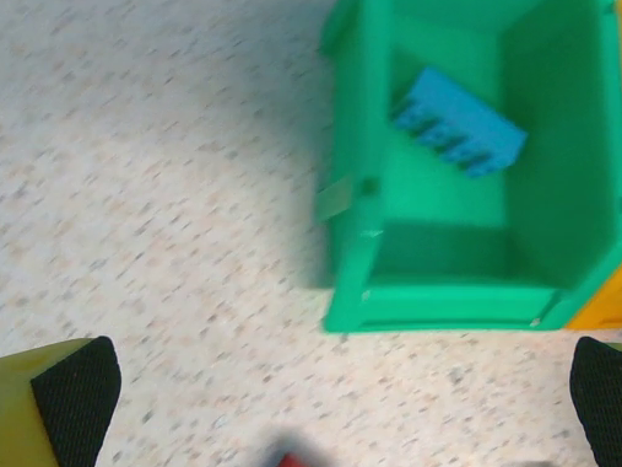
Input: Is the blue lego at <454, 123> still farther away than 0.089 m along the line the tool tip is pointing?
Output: yes
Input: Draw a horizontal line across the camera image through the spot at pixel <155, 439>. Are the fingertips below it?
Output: No.
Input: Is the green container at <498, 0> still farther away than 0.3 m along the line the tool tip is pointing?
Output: no
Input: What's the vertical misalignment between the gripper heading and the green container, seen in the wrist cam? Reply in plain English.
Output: Shift 0.048 m up to line up.
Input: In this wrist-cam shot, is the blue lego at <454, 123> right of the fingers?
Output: yes
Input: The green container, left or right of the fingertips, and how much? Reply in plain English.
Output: About 0.079 m right.
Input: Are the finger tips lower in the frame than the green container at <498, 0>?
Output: Yes.
